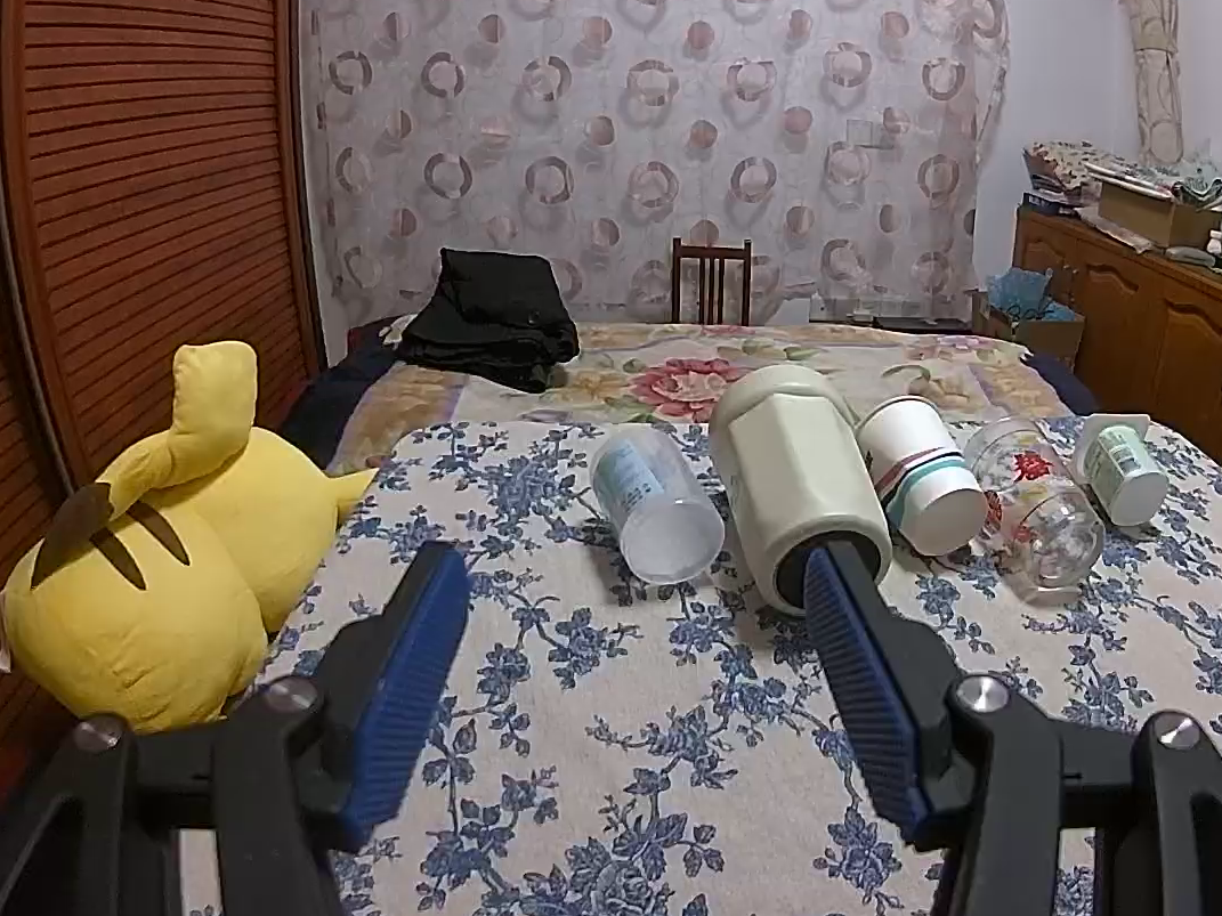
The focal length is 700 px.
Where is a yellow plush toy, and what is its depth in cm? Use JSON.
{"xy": [154, 588], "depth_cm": 46.6}
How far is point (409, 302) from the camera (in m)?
2.23
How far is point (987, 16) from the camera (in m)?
1.89
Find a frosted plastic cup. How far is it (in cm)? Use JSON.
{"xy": [661, 516], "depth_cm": 35.2}
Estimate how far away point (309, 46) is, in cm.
190.4
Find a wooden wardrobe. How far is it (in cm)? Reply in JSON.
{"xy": [65, 202], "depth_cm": 57.7}
